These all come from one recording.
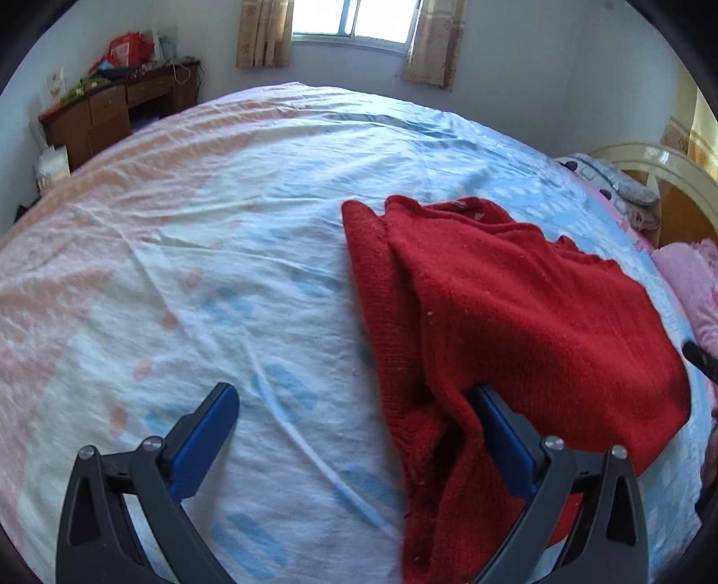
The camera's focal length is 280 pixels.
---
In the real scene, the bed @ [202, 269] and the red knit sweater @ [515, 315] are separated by 16.8 centimeters, point to point.
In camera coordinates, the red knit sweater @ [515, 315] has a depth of 10.5 centimeters.
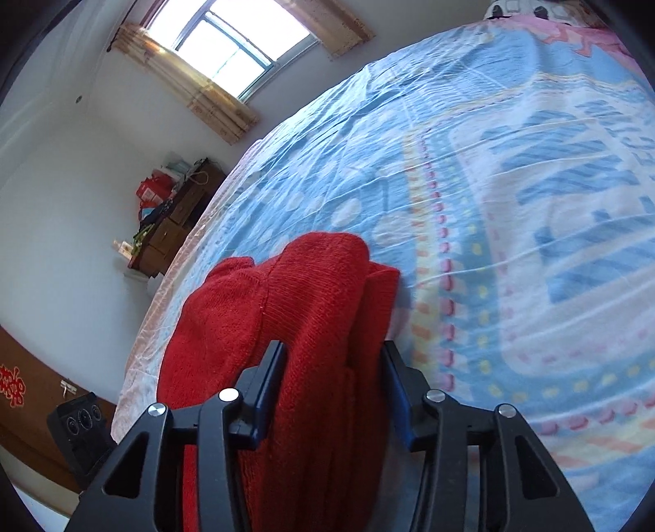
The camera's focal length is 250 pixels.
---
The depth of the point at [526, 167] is 10.3 centimeters.
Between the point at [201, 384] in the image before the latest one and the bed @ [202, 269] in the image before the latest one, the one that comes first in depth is the point at [201, 384] in the image before the latest one.
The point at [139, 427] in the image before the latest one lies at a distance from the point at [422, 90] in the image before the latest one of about 207.3 centimeters.
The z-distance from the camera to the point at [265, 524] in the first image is 7.4 centimeters.
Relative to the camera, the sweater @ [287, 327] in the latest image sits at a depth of 11.3 centimeters.
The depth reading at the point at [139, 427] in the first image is 8.4 centimeters.
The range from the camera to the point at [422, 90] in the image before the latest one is 138.4 centimeters.
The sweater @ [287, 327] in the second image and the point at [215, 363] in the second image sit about 5.3 centimeters from each other.
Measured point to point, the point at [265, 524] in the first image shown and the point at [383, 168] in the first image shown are 32.1 centimeters apart.
